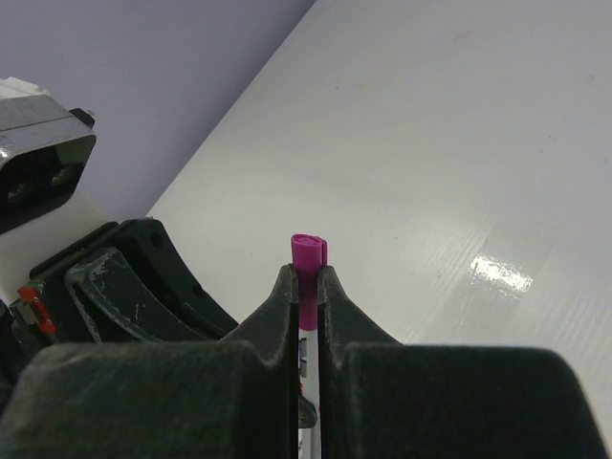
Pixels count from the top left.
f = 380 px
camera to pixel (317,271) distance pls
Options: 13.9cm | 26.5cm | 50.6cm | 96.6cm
13.9cm
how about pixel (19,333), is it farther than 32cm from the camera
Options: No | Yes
No
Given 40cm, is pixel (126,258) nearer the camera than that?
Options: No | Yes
Yes
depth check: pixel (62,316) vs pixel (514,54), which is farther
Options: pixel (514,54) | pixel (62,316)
pixel (514,54)
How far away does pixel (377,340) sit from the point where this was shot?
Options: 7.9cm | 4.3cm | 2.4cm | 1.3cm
7.9cm
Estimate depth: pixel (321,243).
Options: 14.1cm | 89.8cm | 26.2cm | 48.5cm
14.1cm
